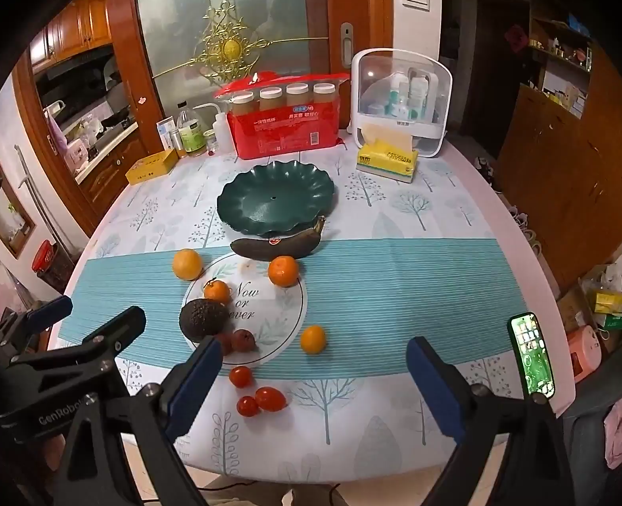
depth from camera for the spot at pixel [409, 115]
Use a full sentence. The spot at pixel [409, 115] is at a depth of 50.7 centimetres.
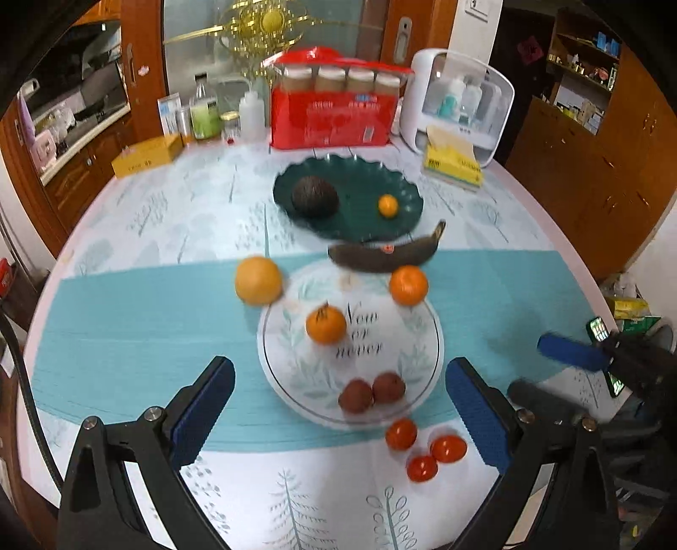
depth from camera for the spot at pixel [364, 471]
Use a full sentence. The spot at pixel [364, 471] is at a depth of 18.7 centimetres.
